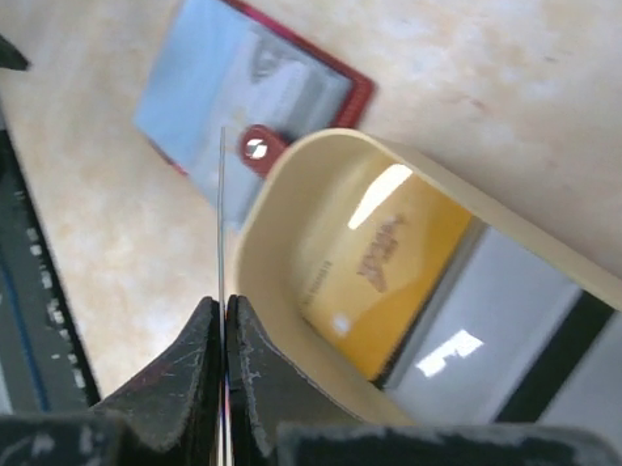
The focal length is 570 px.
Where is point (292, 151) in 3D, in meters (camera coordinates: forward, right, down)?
(0.235, -0.008, -0.034)

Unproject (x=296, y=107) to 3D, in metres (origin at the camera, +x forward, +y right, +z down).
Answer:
(0.268, -0.008, -0.059)

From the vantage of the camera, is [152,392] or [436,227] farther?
[436,227]

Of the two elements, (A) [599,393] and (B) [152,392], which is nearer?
(B) [152,392]

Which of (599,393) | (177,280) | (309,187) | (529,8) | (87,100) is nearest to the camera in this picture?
(599,393)

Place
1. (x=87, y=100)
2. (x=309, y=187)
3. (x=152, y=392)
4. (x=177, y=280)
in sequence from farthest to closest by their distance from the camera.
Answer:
(x=87, y=100), (x=177, y=280), (x=309, y=187), (x=152, y=392)

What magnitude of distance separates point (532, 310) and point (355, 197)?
0.288 ft

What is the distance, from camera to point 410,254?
0.779ft

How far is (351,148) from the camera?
24.1cm

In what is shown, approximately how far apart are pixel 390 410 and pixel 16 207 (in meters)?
0.406

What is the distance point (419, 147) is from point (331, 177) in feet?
0.129

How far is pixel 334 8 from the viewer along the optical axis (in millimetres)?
278

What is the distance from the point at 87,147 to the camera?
42.1 centimetres

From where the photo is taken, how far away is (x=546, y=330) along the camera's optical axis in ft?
0.679

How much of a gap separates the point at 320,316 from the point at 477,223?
0.084m

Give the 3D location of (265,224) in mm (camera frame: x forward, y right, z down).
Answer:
(253, -21, -4)

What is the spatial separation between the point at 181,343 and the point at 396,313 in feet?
0.482

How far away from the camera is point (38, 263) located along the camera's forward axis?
1.520 feet

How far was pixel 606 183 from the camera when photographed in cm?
20.6

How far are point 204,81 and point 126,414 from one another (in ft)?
0.909

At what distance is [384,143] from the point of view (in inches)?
8.44

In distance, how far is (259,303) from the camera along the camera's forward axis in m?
0.257

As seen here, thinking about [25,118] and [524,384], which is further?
[25,118]
